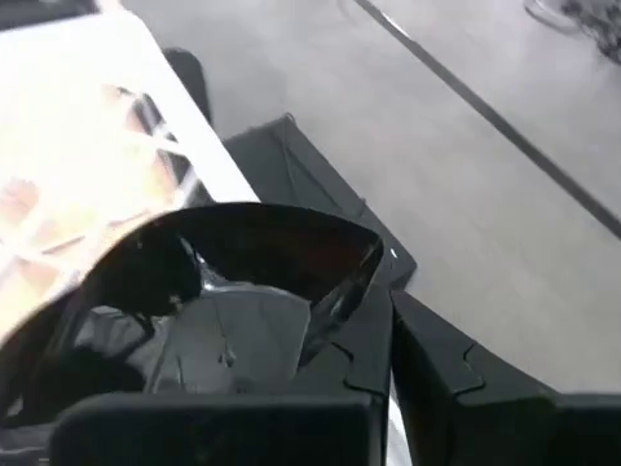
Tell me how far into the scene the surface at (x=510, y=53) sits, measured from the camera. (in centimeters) 188.4cm
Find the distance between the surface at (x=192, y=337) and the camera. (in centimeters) 13.9cm
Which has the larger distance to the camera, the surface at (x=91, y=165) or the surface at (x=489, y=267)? the surface at (x=489, y=267)
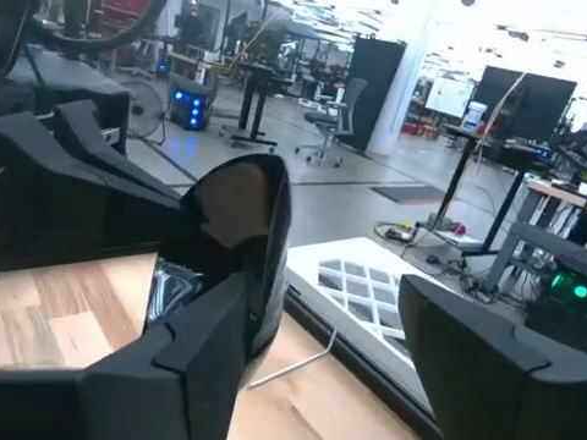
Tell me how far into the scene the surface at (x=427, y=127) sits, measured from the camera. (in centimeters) 468.9cm
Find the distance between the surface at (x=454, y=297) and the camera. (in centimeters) 8.9cm
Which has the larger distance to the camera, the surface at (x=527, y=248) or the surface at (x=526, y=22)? the surface at (x=526, y=22)
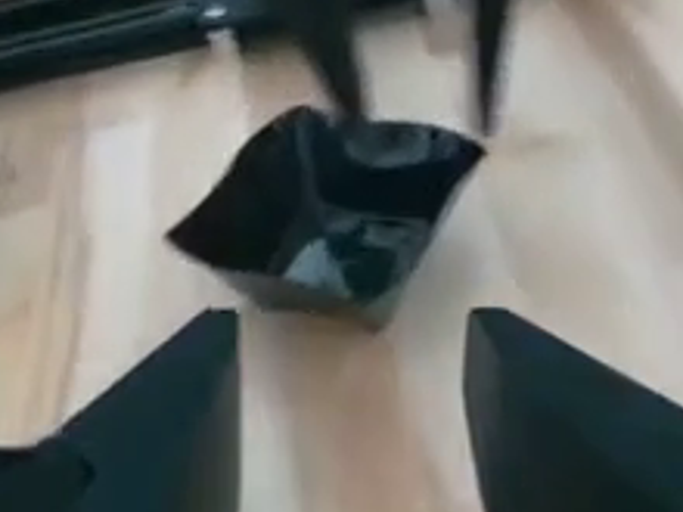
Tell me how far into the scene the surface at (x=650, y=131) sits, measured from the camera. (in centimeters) 38.1cm
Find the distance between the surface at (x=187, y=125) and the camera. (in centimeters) 44.4cm
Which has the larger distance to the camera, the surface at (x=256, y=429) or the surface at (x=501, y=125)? the surface at (x=501, y=125)
